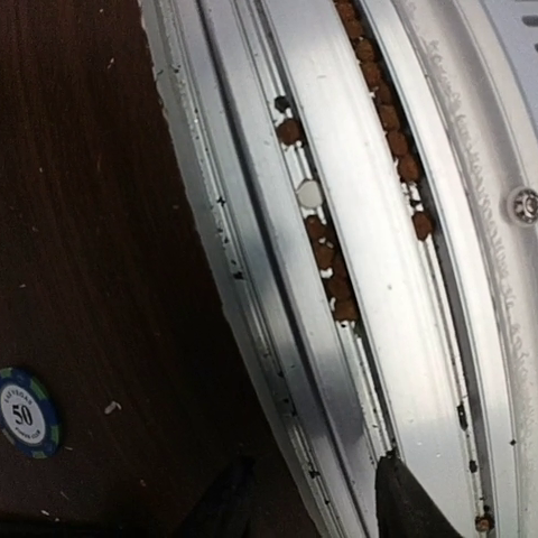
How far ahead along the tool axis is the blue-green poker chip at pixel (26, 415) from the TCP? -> 1.7 centimeters
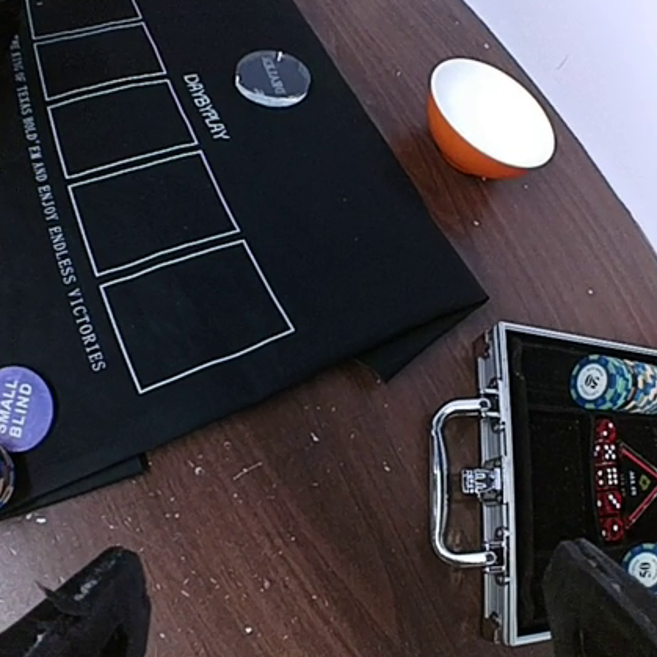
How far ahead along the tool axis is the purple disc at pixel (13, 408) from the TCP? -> 13.5 centimeters
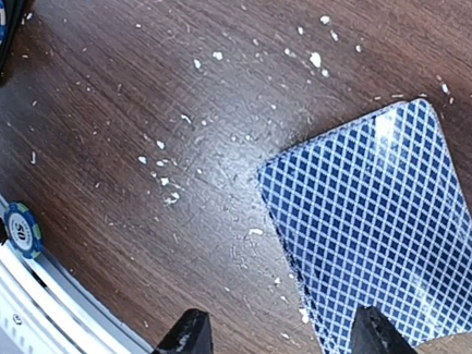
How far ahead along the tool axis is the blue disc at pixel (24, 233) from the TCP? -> 9.2 centimeters
